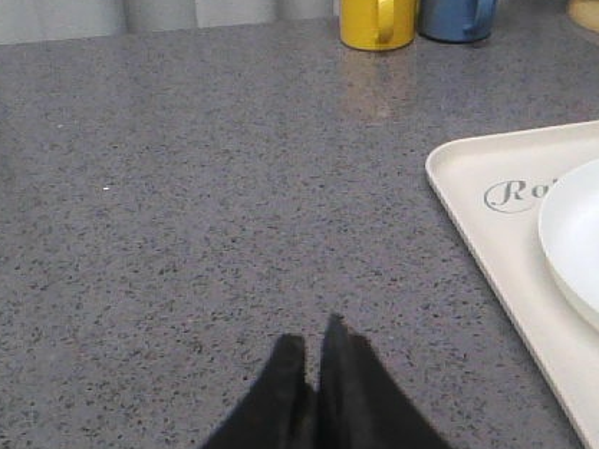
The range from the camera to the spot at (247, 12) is 27.2 in.
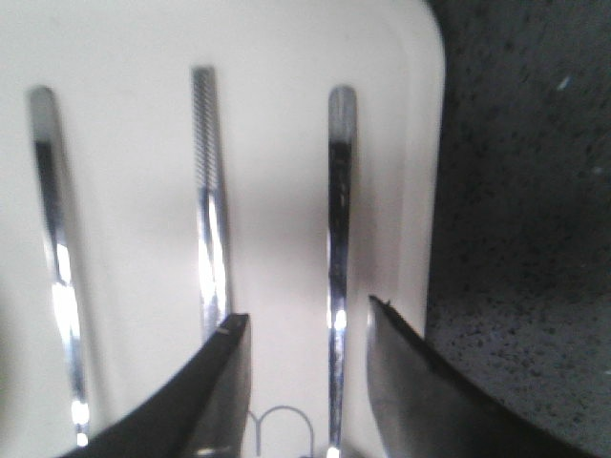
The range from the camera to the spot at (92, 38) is 6.5 in.
